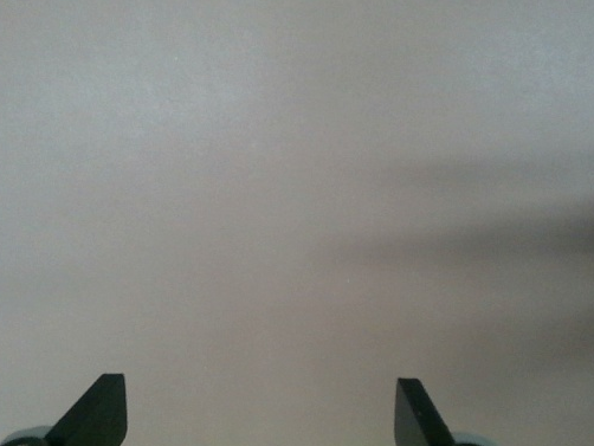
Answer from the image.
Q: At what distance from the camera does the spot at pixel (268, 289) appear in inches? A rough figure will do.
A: 24
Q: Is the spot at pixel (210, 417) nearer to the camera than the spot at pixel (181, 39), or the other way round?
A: spot at pixel (181, 39)
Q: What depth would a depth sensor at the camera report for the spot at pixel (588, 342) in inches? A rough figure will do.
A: 24
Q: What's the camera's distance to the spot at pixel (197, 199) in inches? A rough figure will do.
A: 23
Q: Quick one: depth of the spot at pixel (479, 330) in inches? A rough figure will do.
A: 24
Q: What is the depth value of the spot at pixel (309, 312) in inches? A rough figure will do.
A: 24
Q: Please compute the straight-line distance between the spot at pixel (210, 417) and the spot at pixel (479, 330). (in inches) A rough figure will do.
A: 15
